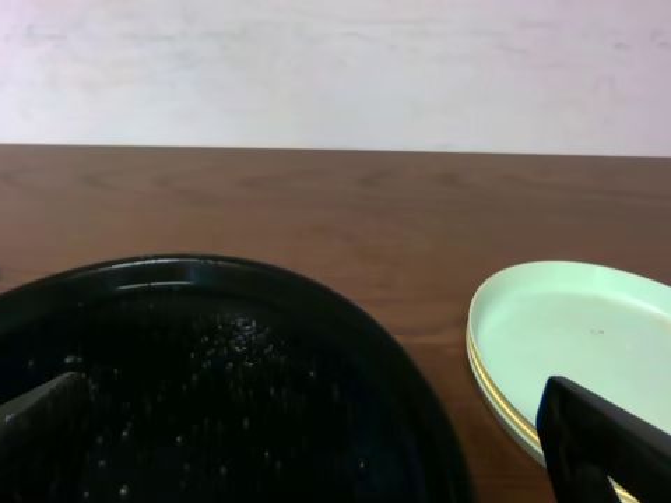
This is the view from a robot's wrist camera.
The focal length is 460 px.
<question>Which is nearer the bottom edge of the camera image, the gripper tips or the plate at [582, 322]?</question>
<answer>The gripper tips are closer to the bottom edge than the plate at [582, 322].</answer>
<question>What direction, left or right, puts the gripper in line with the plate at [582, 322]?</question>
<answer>I'd say right.</answer>
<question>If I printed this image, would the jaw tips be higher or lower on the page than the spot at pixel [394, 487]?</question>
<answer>The jaw tips are higher in the image.</answer>
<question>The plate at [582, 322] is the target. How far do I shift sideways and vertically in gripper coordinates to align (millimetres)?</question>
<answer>The gripper should go 190 millimetres right and 106 millimetres down.</answer>
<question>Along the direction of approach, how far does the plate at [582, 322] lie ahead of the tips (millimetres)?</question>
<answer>Roughly 196 millimetres ahead of the tips.</answer>
